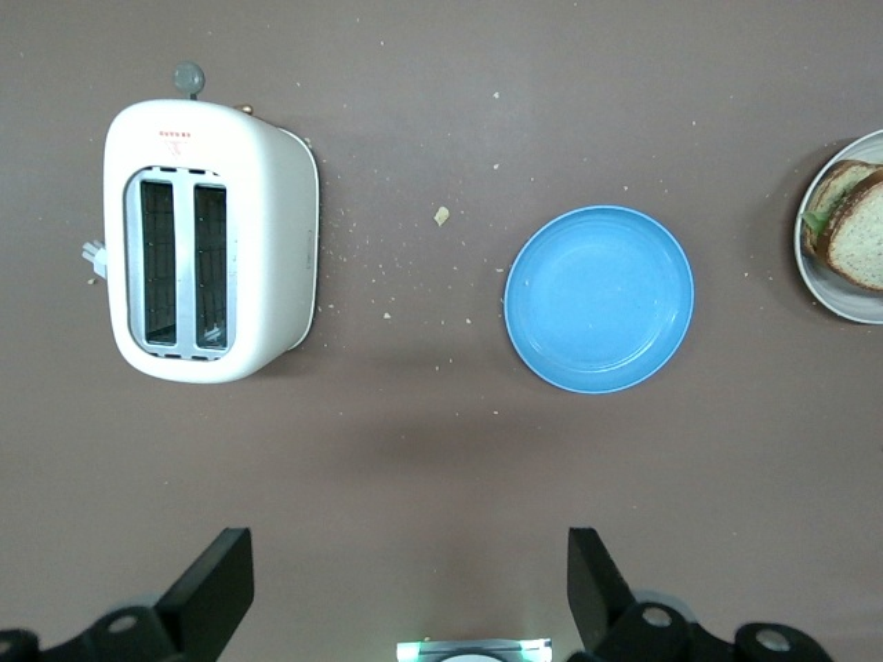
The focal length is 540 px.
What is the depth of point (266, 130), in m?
0.435
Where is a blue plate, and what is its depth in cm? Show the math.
Position in the image: (599, 288)
Edge pixels: (505, 299), (693, 299)
Size in the image = 693 - 505 = 188 px
True size ~ 19.6 cm
Depth = focal length * true size / size in the image = 540 * 19.6 / 188 = 56.3 cm
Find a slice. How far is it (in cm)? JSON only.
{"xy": [850, 242], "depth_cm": 51.1}
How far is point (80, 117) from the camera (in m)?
0.546
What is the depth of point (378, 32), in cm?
52.5
